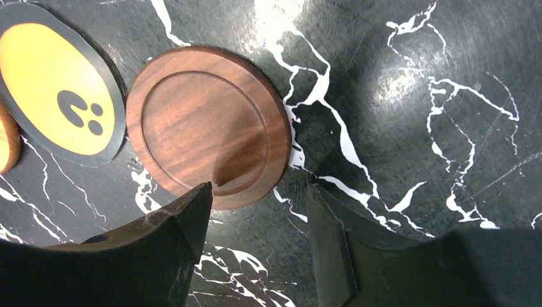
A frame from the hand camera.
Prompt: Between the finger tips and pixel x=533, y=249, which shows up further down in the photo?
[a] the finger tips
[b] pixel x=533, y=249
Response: [b]

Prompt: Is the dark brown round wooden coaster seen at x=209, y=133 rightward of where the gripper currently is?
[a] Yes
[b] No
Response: [b]

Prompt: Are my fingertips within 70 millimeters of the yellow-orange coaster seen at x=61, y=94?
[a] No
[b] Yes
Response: [a]

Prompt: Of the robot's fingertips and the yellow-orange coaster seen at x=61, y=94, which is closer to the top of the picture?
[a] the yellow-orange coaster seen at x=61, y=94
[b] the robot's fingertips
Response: [a]

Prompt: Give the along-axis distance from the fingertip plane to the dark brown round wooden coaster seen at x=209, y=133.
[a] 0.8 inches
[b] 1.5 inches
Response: [a]

